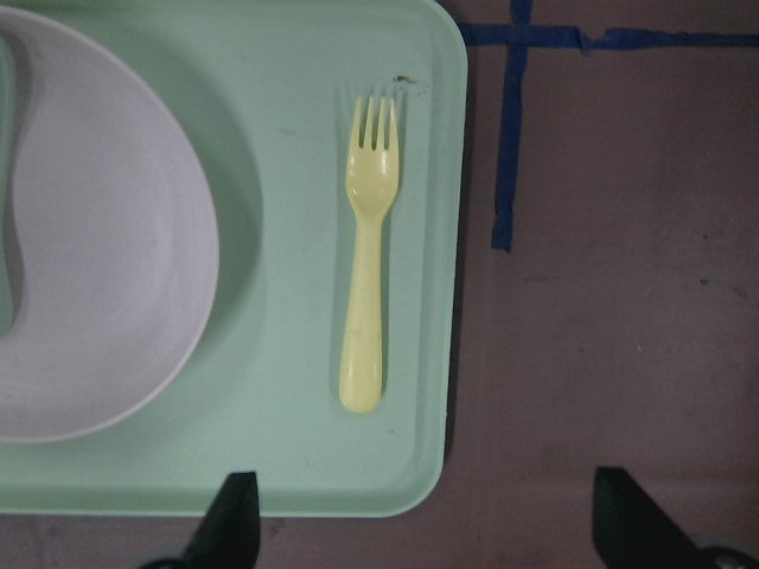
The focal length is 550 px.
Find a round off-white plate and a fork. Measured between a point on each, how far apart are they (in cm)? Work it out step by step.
Round off-white plate: at (116, 237), depth ≈ 26.7 cm
Fork: at (372, 166), depth ≈ 26.4 cm
Offset in the image plane ≈ 12.9 cm
Depth offset = 26.7 − 26.4 = 0.3 cm
Distance = √(offset in the image plane² + depth offset²) = √(12.9² + 0.3²) = 12.9 cm
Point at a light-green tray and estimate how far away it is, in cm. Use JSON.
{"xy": [259, 77], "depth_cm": 25.8}
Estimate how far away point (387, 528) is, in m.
0.31
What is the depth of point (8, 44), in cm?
24.2
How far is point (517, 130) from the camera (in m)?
0.27
